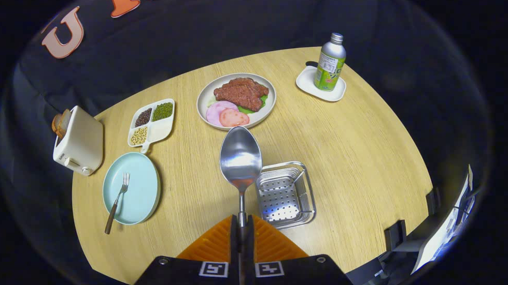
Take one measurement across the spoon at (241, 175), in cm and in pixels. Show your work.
Real size: about 3.3 cm
Edges: (227, 180), (260, 169)
Size in the image = sqrt((260 - 227)^2 + (180 - 169)^2) = 35 px
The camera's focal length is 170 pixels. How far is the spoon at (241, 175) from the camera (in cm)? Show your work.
Distance = focal length * real size / size in the image = 170 * 3.3 / 35 = 16.0 cm
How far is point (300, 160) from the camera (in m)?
0.340
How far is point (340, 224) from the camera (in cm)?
26.4
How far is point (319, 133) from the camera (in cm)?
36.0
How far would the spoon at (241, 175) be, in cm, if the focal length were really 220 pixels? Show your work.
Distance = focal length * real size / size in the image = 220 * 3.3 / 35 = 20.7 cm
